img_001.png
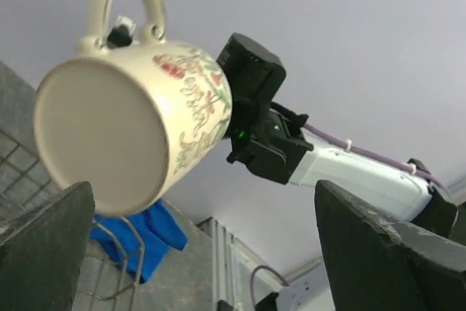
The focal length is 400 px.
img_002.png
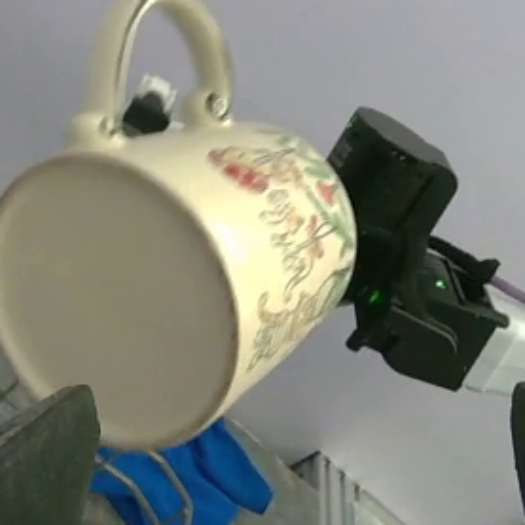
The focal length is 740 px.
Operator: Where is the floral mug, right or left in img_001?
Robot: left
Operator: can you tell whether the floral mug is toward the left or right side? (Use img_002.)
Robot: left
